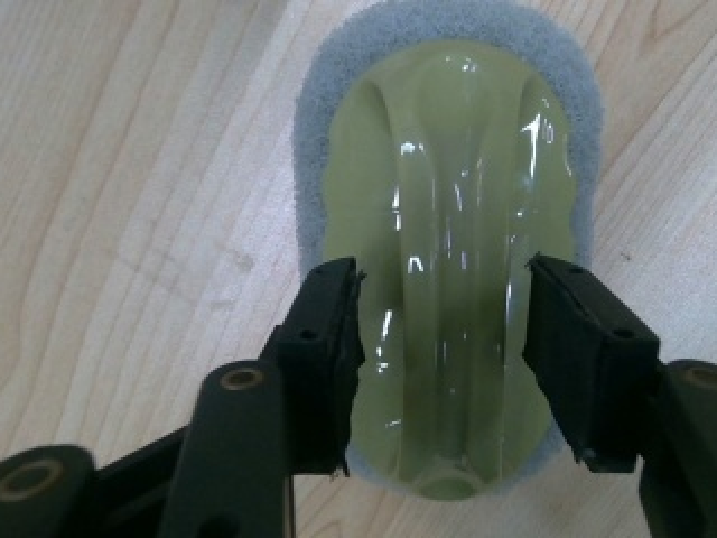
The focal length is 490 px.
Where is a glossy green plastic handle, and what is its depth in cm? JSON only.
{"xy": [449, 189], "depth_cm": 9.5}
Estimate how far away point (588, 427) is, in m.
0.077
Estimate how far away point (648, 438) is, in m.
0.073
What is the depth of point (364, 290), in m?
0.110
